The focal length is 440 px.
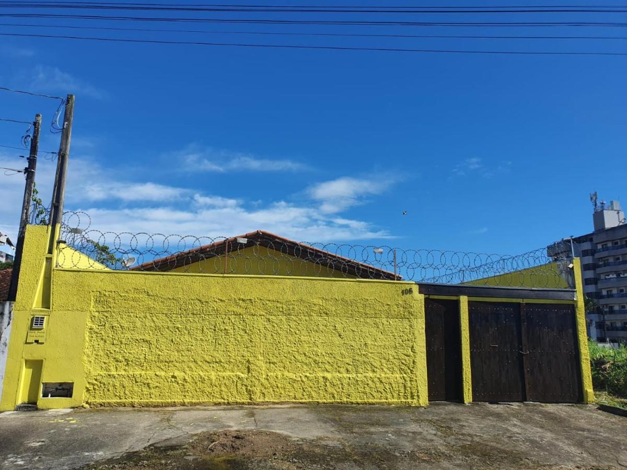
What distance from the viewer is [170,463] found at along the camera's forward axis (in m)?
4.89

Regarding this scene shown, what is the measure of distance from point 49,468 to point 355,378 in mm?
5051

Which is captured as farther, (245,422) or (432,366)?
(432,366)

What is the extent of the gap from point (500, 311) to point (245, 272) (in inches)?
216

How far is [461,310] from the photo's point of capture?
9.01 m

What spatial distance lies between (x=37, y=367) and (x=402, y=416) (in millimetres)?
6252

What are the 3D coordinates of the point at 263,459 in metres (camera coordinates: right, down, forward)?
(-0.58, 2.60, 5.12)

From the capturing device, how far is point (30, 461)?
196 inches

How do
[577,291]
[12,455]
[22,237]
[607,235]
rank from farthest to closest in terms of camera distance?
[607,235]
[577,291]
[22,237]
[12,455]

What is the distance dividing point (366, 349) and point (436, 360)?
1.52 m

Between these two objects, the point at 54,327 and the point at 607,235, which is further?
the point at 607,235

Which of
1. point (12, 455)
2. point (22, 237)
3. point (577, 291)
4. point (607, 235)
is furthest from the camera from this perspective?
point (607, 235)

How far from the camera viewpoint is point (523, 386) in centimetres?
901

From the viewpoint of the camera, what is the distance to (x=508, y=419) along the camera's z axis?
7.67 metres

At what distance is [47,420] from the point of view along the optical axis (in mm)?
6617

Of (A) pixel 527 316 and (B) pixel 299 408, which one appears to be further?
(A) pixel 527 316

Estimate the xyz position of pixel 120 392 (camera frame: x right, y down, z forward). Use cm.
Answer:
(-330, 269, 755)

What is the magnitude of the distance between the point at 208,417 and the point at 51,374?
2877mm

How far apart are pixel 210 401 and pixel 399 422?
325 centimetres

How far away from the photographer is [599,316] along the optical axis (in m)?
58.5

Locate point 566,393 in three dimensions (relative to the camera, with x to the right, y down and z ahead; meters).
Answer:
(5.24, 3.29, 9.18)

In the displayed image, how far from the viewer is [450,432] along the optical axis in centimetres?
669

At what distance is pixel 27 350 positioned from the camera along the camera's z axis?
293 inches
